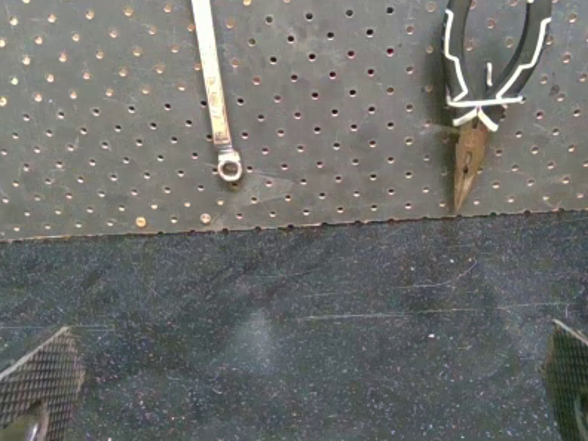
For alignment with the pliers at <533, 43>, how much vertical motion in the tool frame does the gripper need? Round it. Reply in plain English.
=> You need 2 centimetres up.
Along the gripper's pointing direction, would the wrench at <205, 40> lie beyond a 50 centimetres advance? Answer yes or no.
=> no
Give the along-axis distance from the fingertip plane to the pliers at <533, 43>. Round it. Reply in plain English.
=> Approx. 22 centimetres.
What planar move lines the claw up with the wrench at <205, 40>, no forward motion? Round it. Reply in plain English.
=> Shift it 8 centimetres left and 1 centimetre up.
